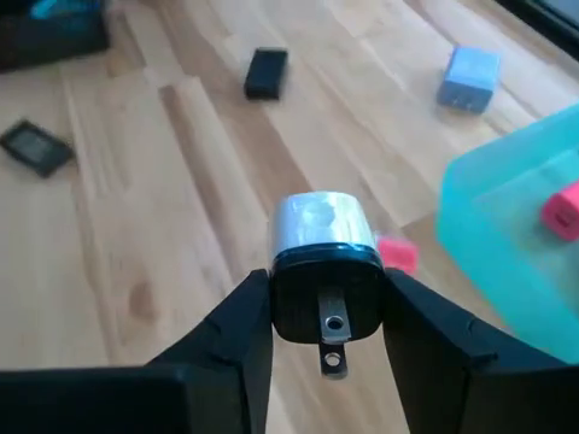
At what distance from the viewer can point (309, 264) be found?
9.3 cm

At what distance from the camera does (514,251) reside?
0.217m

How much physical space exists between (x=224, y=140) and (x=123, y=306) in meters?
0.168

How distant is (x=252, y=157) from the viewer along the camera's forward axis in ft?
1.141

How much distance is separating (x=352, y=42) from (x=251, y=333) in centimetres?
42.6

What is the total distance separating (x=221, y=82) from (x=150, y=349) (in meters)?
0.269

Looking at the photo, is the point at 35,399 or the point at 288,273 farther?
the point at 288,273

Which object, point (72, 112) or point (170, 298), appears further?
point (72, 112)

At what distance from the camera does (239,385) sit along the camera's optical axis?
0.061m

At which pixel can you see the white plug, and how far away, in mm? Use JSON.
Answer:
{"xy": [317, 226], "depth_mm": 103}

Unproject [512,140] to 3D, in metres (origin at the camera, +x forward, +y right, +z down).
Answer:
(0.272, 0.158, -0.054)

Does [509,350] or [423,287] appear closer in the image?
[509,350]

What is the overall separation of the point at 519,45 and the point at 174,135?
37.7 centimetres

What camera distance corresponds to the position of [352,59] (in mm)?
415

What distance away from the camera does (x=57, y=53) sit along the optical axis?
425 millimetres

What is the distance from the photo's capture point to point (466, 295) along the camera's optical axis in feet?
0.889

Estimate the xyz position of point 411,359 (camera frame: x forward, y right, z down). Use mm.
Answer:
(81, 26, 30)

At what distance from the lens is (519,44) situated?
417 millimetres
